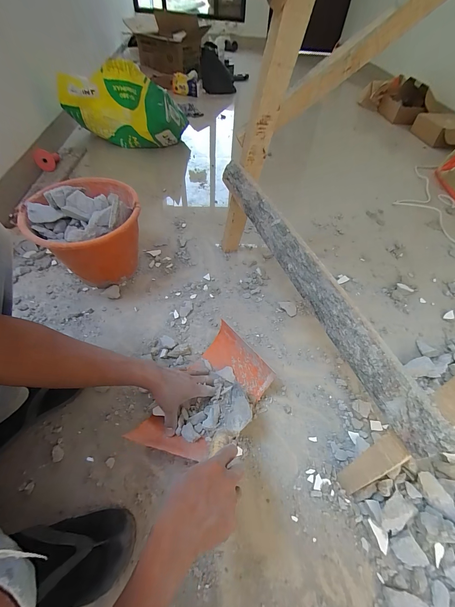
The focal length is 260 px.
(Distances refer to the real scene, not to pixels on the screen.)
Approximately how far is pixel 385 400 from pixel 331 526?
11.75 inches

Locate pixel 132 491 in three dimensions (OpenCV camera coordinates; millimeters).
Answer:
(-175, 349, 466)

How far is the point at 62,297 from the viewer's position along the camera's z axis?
739 mm

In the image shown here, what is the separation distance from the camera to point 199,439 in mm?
501

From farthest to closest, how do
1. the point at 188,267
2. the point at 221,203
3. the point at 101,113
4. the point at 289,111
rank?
the point at 101,113 → the point at 221,203 → the point at 188,267 → the point at 289,111

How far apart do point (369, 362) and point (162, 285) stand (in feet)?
1.986

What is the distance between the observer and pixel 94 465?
1.601ft

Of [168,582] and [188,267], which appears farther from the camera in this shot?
[188,267]

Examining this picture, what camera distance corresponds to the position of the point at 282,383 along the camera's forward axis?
1.994 ft

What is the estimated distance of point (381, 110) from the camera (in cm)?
179.1

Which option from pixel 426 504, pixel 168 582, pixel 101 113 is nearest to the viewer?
pixel 168 582

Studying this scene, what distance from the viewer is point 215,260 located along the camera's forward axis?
0.867m

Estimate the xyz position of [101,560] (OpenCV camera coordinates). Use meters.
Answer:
(-0.194, 0.400, 0.387)

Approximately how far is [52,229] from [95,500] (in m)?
0.609

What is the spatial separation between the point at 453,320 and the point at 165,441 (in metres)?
0.838

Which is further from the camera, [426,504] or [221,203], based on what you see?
[221,203]

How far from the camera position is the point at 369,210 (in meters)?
1.059

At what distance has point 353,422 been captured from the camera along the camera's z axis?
1.815 ft

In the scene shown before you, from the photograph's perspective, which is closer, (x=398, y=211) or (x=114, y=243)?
(x=114, y=243)

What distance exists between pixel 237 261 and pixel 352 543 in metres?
0.732

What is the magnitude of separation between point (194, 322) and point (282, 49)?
58.7cm

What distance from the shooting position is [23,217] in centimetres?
62.6

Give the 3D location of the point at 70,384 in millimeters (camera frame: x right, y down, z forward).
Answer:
(-229, 120, 377)
